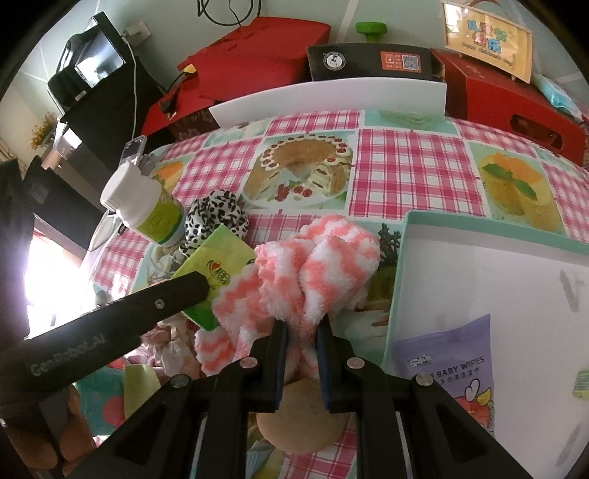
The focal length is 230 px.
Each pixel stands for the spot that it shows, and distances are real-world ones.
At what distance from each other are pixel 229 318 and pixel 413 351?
0.353 ft

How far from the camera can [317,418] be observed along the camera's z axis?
0.094m

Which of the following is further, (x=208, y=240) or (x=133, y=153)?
(x=133, y=153)

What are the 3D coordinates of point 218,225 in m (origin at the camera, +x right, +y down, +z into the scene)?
(-0.067, -0.029, 0.179)

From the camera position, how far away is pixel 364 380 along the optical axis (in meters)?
0.067

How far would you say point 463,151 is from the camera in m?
0.169

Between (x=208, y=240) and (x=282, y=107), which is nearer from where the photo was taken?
(x=208, y=240)

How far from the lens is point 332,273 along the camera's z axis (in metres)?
0.103

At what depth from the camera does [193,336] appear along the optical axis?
158mm

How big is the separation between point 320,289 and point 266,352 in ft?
0.124

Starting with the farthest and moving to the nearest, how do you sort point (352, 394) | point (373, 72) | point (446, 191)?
point (373, 72), point (446, 191), point (352, 394)

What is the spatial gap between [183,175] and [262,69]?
209 millimetres

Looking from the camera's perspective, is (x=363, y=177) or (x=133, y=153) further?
(x=133, y=153)

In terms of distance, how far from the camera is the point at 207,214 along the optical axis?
179 mm

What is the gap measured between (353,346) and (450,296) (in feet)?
0.241

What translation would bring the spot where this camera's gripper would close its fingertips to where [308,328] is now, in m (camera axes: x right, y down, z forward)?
(0.004, -0.002, -0.020)

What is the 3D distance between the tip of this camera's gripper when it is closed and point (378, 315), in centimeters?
5.1

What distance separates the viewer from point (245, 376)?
0.231 feet

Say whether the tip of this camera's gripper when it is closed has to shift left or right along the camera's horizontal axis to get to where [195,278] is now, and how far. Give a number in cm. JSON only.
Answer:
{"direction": "left", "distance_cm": 6.3}

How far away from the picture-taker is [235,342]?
0.121m

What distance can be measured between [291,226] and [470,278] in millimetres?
148

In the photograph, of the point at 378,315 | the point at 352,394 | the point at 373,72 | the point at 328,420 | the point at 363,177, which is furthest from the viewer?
the point at 373,72

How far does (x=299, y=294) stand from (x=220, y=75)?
0.397m

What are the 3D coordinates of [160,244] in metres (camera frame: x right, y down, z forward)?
(-0.156, -0.018, 0.220)

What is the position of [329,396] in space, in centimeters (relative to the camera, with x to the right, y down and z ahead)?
(1.0, 4.6, 6.6)

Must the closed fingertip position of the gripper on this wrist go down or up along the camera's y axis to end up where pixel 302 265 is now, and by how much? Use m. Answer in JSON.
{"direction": "up", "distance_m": 0.034}

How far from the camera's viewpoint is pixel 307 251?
0.116 metres
